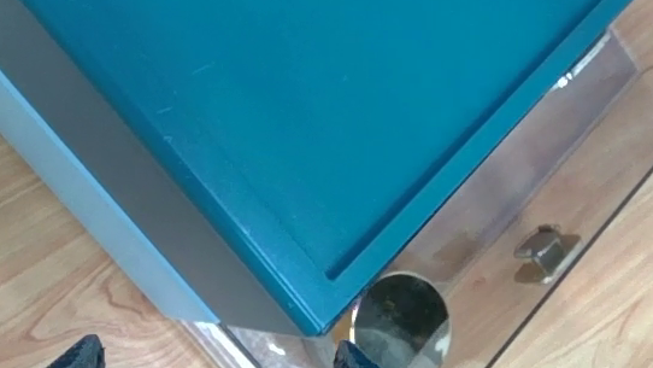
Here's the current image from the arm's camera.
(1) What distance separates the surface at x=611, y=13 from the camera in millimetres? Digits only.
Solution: 287
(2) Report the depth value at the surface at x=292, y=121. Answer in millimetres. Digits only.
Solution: 229
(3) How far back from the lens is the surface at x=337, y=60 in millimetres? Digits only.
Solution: 238
